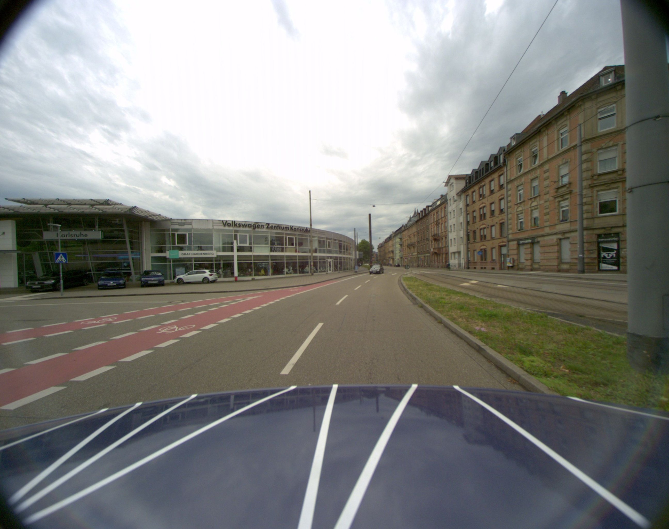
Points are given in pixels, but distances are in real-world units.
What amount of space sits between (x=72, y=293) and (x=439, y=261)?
201 feet

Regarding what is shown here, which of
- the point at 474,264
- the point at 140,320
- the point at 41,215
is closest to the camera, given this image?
the point at 140,320

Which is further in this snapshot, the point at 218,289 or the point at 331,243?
the point at 331,243

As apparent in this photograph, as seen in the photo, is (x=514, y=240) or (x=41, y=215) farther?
(x=514, y=240)

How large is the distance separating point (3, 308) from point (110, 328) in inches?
492

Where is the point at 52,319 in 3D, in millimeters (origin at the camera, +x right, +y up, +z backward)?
(-11173, -2075, -9268)

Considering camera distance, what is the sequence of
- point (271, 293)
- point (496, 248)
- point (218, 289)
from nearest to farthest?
point (271, 293), point (218, 289), point (496, 248)

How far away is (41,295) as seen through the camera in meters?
18.5

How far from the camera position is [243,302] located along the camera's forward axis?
11958mm

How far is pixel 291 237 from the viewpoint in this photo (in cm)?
3289

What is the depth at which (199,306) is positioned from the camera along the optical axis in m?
11.3

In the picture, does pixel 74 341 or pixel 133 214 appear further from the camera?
pixel 133 214

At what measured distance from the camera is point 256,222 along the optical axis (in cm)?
2978

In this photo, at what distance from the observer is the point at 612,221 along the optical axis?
19420 mm

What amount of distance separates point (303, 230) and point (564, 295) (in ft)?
95.3

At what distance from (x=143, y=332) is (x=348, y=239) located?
43.0 m

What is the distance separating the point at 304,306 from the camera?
10080 millimetres

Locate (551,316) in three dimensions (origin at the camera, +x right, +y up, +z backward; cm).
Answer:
(634, -144, -691)

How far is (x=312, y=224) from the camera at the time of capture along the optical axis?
3453cm

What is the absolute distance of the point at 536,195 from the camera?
27.0 meters

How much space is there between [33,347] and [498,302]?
14125 millimetres

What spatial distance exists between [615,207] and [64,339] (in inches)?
1347

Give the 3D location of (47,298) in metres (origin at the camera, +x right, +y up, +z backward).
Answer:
(-20.77, -2.25, -16.90)
